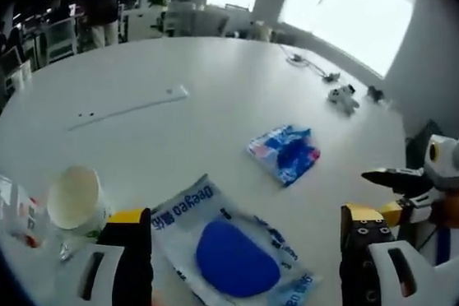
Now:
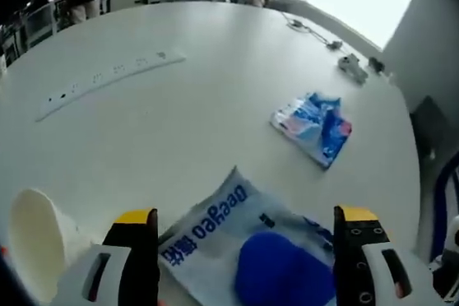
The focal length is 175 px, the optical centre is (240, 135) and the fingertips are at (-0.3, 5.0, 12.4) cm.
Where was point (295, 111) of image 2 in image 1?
[267, 140]
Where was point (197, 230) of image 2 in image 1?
[176, 209]
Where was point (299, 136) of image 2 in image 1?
[263, 160]
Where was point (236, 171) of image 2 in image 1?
[206, 177]
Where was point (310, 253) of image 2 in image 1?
[258, 244]
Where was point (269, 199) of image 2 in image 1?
[228, 199]
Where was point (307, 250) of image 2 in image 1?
[254, 241]
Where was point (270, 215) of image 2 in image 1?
[227, 209]
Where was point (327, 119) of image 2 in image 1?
[293, 146]
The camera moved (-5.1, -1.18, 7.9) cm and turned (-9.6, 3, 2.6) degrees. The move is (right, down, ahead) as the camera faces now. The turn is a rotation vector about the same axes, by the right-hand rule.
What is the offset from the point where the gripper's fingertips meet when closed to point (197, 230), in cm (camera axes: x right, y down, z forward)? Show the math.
In image 1: (176, 209)
Lens distortion: large, but it has little effect on this depth
With the camera's turn undone = (176, 209) rotated by (9.6, -3, -2.6) degrees = (172, 180)
Shift in y = 180 - 230 = -50 px
Pixels from centre = 180 - 135 = 45 px
Depth = (focal length * move down - pixels from centre * move ahead) / shift = (175 * (-1.18) - 45 * 7.9) / (-50) = (-206.5 - 355.5) / (-50) = -562 / (-50) = 11.2 cm
Right of the camera ~ -3.2 cm
Down from the camera ~ 7.0 cm
Offset = (right, down, depth) - fingertips = (-3.2, 7.0, 11.2) - (-0.3, 5.0, 12.4) = (-2.9, 2.0, -1.2) cm
If I closed now, would that point be between the fingertips? no
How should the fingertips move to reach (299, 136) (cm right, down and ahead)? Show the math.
In image 1: (263, 160)
Lens distortion: small
With the camera's turn undone = (263, 160) rotated by (9.6, -3, -2.6) degrees = (254, 130)
Shift in x = 254 - 299 = -45 px
Pixels from centre = 254 - 240 = 14 px
Depth = (focal length * move right - pixels from centre * move ahead) / shift = (175 * (-5.1) - 14 * 7.9) / (-45) = (-892.5 - 110.6) / (-45) = -1003.1 / (-45) = 22.3 cm
Right of the camera ~ 7.7 cm
Down from the camera ~ 0.2 cm
Offset = (right, down, depth) - fingertips = (7.7, 0.2, 22.3) - (-0.3, 5.0, 12.4) = (8.0, -4.8, 9.9) cm
If I closed now, would that point be between the fingertips? no
